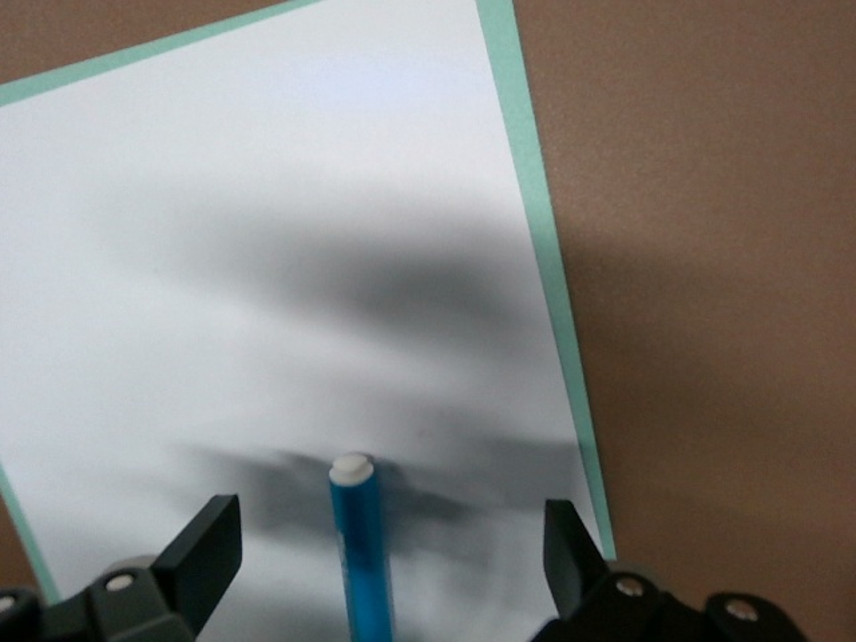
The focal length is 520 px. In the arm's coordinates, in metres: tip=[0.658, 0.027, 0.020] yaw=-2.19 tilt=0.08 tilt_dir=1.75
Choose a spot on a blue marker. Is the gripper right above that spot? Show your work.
Blue marker: pixel (361, 555)
Where the gripper would land: (404, 479)
Offset right in the image: about -0.015 m
Offset up in the image: about -0.024 m
Image right, in the arm's axes = (cos(yaw), sin(yaw)) = (cos(-2.19), sin(-2.19)) = (-0.580, -0.814)
Image up, in the arm's axes = (-sin(yaw), cos(yaw)) = (0.814, -0.580)
Move = offset right * image right + offset up * image up = -0.015 * (-0.580, -0.814) + (-0.024) * (0.814, -0.580) = (-0.011, 0.026) m
Goal = tip + move = (0.658, 0.027) + (-0.011, 0.026) = (0.647, 0.053) m
Distance to move = sqrt((-0.011)^2 + 0.026^2) = 0.028 m
Lined up (within 0.02 m)? 0.028 >= 0.02, so no
